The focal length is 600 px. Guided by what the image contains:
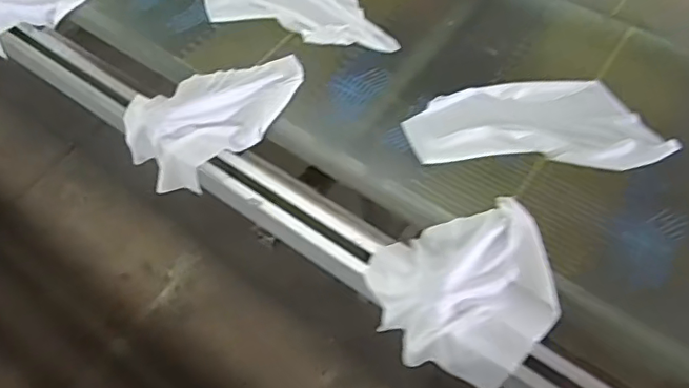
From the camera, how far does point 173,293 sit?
168.4cm

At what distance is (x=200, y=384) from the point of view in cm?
150.9

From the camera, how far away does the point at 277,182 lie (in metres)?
0.881

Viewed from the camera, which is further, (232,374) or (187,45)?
(232,374)

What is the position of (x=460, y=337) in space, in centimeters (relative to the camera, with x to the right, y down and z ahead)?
(14.1, 17.4, 73.5)

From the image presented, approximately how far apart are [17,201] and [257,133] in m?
1.166

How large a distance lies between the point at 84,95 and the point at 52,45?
122mm

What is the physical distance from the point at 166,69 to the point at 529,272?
70.2 cm

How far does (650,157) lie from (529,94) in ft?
0.649

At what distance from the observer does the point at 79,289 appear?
5.432ft

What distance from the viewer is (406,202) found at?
2.914 feet

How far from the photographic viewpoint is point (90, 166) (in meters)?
2.055

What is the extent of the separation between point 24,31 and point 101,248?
0.786 m

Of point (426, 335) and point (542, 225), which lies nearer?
point (426, 335)

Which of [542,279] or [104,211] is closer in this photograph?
[542,279]

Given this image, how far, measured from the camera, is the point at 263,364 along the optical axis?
59.24 inches

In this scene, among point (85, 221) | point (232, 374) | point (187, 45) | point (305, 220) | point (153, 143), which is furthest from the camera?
point (85, 221)

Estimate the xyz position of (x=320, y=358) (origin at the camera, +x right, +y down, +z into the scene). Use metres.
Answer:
(-0.061, 0.410, 1.507)

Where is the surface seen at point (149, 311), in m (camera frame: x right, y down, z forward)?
(-0.528, 0.319, 1.627)

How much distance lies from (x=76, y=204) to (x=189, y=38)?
0.884 meters

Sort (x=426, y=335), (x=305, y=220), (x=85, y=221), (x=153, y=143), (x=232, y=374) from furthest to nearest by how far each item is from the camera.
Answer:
1. (x=85, y=221)
2. (x=232, y=374)
3. (x=153, y=143)
4. (x=305, y=220)
5. (x=426, y=335)

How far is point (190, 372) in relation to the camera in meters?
1.520

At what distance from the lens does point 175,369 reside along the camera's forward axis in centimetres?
152.9
